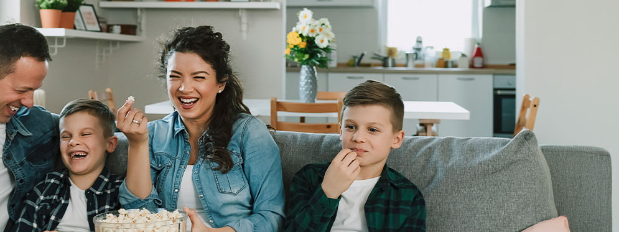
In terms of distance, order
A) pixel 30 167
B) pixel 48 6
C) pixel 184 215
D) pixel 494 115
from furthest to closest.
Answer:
pixel 494 115, pixel 48 6, pixel 30 167, pixel 184 215

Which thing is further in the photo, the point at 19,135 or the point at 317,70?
the point at 317,70

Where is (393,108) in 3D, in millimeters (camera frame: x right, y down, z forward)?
(203, -18, 1785)

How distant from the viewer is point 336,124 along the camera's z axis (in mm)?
3528

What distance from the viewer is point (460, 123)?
6.46 metres

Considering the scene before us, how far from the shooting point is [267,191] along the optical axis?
1.81 metres

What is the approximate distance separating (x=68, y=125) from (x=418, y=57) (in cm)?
551

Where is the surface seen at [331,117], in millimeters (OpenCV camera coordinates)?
(151, 14, 5138)

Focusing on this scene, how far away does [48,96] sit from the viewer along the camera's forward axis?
4.17 m

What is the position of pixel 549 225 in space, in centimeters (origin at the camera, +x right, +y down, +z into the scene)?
(57, 26, 177)

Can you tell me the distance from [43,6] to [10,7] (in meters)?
0.17

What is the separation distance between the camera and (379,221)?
1723 mm

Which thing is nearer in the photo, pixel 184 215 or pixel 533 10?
pixel 184 215

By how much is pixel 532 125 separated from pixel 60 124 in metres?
2.54

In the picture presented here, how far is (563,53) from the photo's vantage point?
396 centimetres

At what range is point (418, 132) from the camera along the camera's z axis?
14.8ft

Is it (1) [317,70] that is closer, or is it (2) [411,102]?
(2) [411,102]

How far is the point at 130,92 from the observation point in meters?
5.10

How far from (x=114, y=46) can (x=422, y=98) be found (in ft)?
9.35

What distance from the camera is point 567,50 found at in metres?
3.96

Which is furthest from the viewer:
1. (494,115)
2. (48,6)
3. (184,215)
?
(494,115)

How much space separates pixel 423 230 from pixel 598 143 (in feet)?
8.56

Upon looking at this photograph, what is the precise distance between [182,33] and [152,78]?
3275mm
